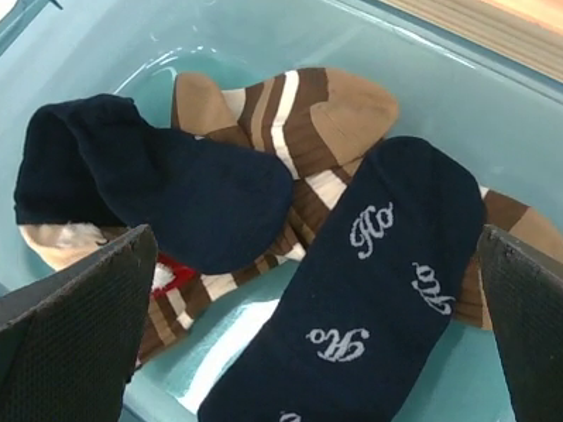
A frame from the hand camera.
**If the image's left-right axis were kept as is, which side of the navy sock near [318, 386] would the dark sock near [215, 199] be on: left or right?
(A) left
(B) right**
(A) left

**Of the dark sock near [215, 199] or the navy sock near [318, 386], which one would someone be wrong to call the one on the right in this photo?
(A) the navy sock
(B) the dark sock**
(B) the dark sock

